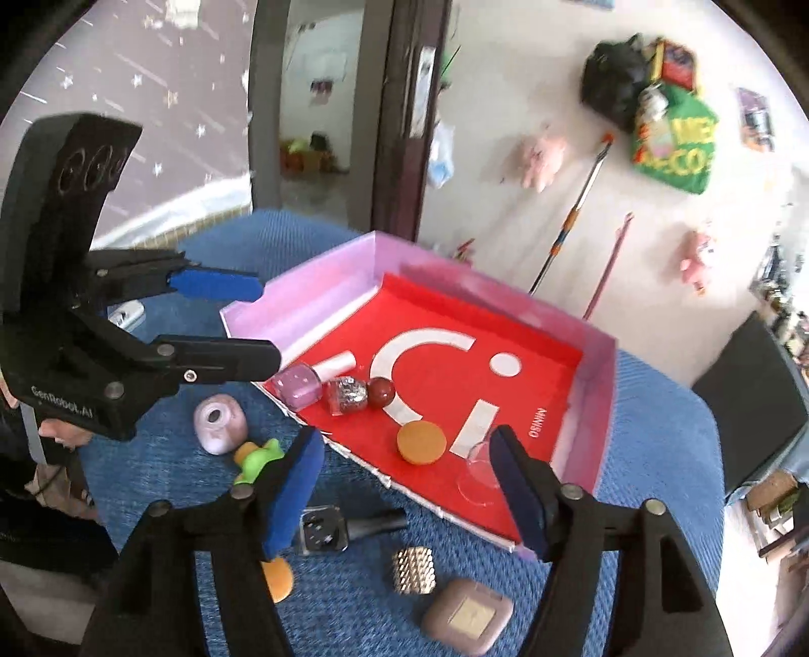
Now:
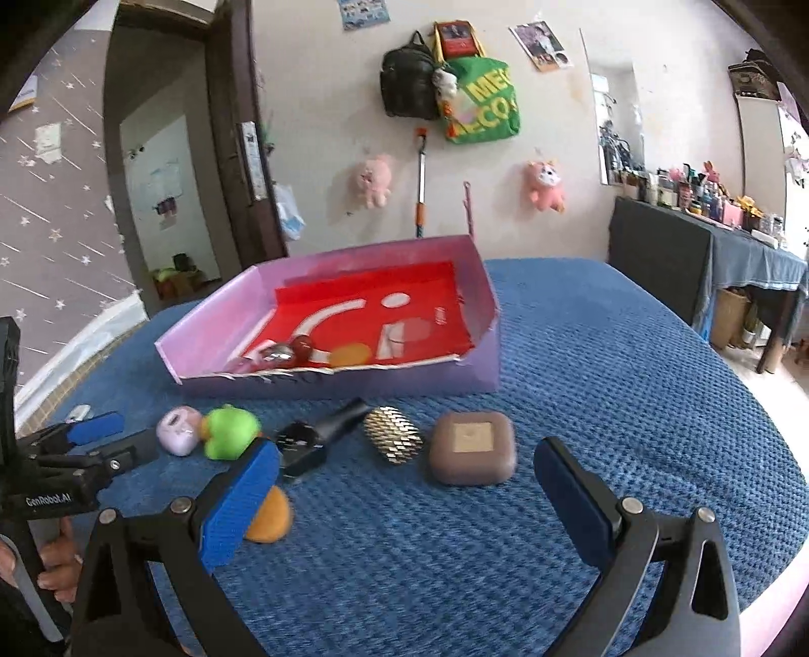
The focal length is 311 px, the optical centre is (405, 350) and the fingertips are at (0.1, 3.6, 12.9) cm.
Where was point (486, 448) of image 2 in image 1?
[473, 634]
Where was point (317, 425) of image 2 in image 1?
[350, 522]
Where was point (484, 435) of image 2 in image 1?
[480, 622]
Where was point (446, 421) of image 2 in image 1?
[464, 585]
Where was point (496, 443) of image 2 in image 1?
[482, 635]
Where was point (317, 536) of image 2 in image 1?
[304, 614]
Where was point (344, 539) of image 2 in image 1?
[324, 629]
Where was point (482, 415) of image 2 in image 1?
[495, 599]
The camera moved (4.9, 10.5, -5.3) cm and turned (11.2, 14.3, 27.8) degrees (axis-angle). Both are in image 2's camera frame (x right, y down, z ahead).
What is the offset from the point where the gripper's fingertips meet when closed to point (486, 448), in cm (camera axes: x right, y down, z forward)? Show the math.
In image 1: (473, 634)
Lens distortion: too large to triangulate
Depth by eye ≈ 16.1 cm
Right of the camera ≈ 4.5 cm
Down from the camera ≈ 5.4 cm
Offset = (right, down, depth) − fingertips = (4.5, 5.4, 16.1) − (0.1, 3.6, 12.9) = (4.4, 1.8, 3.2) cm
Is that point where the fingertips would close? no
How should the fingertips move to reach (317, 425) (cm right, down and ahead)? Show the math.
In image 1: (350, 522)
Lens distortion: too large to triangulate
Depth by eye ≈ 19.7 cm
Right of the camera ≈ -5.9 cm
Down from the camera ≈ 5.0 cm
Offset = (right, down, depth) − fingertips = (-5.9, 5.0, 19.7) − (0.1, 3.6, 12.9) = (-6.0, 1.4, 6.8) cm
Is that point where the fingertips would close? no
